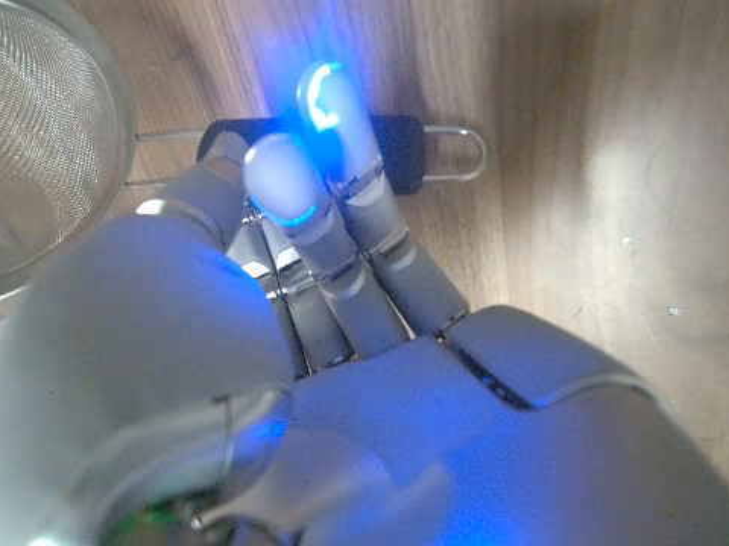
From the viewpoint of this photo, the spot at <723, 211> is 133 mm away.
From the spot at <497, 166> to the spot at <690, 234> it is 71 mm.
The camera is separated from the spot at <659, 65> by 123 mm.
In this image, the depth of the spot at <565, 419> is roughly 59 mm.
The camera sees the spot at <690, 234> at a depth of 139 mm.
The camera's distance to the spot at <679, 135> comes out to 129 mm.
